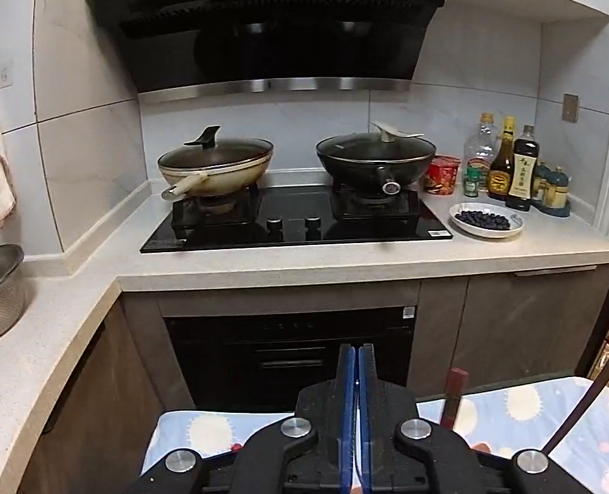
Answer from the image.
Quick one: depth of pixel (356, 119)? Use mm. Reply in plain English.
The distance between the lens and pixel (356, 119) is 1195 mm.
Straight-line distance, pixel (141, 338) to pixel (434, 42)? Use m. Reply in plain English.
The Euclidean distance from pixel (141, 338) to pixel (434, 42) measures 1.257 m.
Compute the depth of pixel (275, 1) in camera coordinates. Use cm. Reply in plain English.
Relative to the camera, pixel (275, 1) sits at a depth of 78.8 cm.
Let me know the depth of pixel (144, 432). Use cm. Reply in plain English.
The range from the camera to pixel (144, 432) is 80.3 cm.
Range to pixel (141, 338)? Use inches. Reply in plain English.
The z-distance from the camera to pixel (141, 338) is 33.1 in.
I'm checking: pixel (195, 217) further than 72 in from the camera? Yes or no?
no
